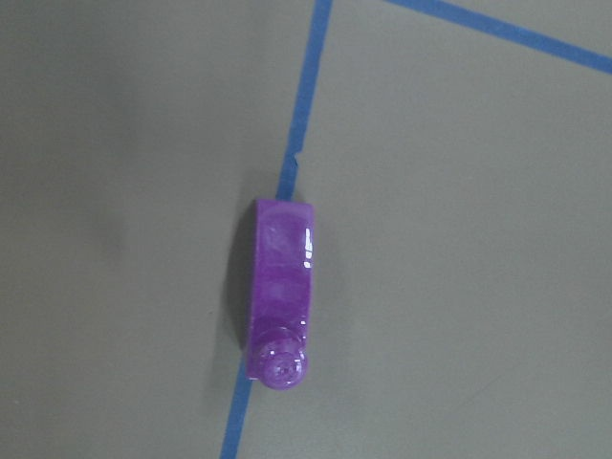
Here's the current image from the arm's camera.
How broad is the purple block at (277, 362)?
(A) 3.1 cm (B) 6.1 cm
A
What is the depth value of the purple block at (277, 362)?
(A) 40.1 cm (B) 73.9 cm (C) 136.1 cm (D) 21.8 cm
D
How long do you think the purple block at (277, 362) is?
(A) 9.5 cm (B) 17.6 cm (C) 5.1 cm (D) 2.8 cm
A
